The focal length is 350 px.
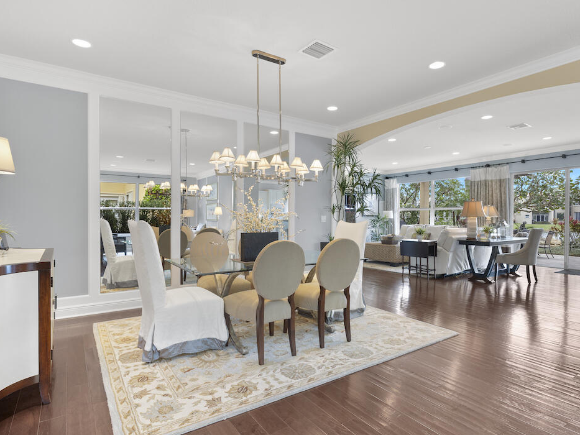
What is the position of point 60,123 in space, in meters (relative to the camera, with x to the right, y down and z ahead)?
(-2.65, -1.09, 4.15)

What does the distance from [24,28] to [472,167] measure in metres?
9.79

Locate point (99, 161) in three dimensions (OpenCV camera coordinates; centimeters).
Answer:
(-231, -68, 433)

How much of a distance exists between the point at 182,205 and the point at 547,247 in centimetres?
852

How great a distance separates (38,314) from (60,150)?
265 centimetres

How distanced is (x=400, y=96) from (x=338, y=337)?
335cm

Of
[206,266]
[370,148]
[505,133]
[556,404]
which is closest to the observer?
[556,404]

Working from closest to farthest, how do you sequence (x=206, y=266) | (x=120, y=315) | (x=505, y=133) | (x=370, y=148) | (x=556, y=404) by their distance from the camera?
(x=556, y=404), (x=206, y=266), (x=120, y=315), (x=505, y=133), (x=370, y=148)

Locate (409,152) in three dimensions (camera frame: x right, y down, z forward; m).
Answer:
(2.97, -1.60, 8.55)

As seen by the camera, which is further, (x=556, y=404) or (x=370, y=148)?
(x=370, y=148)

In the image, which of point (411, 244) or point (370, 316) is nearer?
point (370, 316)

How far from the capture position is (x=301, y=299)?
310 cm

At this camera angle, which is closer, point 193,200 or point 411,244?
point 193,200

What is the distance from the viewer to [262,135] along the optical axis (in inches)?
227

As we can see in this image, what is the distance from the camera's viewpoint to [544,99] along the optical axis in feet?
14.9

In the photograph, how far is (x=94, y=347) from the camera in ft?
10.3

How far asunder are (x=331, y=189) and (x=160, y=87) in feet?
10.7

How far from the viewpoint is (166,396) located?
7.36 feet

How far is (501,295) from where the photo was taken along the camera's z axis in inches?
200

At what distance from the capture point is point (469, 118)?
17.7ft

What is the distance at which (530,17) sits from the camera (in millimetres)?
2842

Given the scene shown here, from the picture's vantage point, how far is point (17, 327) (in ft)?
6.80

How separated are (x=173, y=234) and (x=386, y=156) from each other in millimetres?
6266
